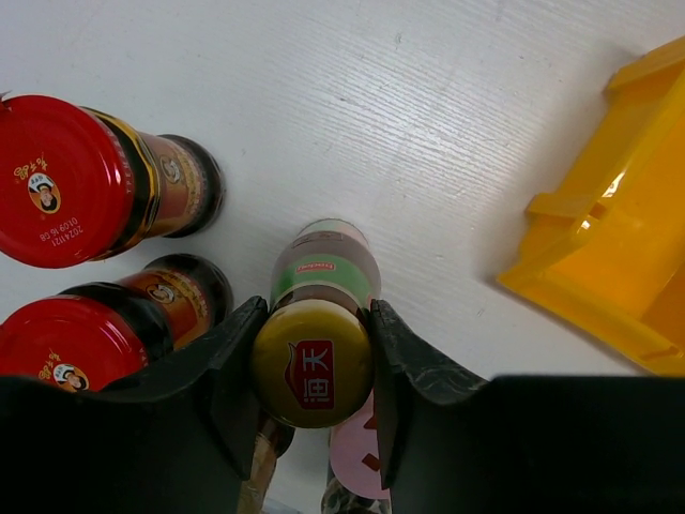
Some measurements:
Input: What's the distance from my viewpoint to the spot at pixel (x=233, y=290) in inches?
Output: Looks like 11.8 inches.
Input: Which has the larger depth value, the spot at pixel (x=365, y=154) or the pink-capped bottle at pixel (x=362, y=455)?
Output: Probably the spot at pixel (x=365, y=154).
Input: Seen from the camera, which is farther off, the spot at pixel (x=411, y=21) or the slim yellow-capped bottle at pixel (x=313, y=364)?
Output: It's the spot at pixel (x=411, y=21).
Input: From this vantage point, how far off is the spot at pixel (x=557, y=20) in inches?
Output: I'd say 10.3 inches.
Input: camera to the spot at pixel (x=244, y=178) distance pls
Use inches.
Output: Maybe 11.3 inches.
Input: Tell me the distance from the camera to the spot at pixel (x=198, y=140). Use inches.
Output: Looks like 11.2 inches.
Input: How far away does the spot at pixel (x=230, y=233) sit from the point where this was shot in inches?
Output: That's 11.6 inches.
